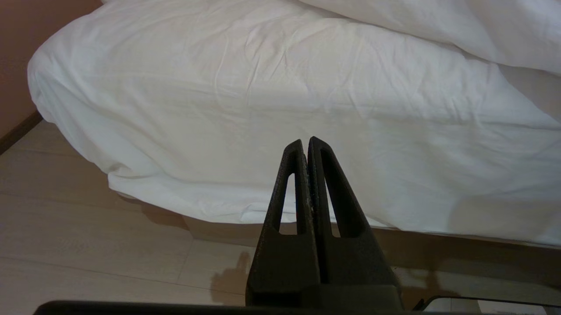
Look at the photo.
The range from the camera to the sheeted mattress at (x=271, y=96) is 15 in.
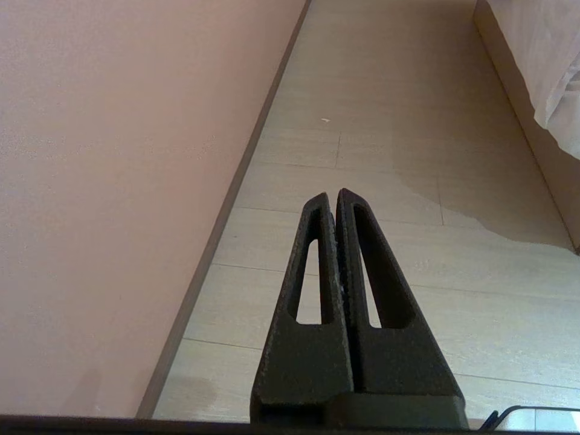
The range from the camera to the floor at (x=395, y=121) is 53 in.
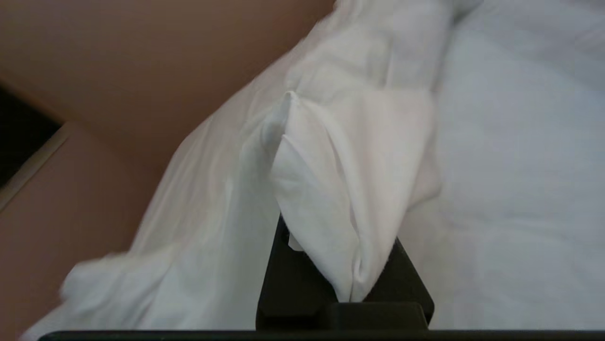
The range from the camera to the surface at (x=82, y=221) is 82 in.
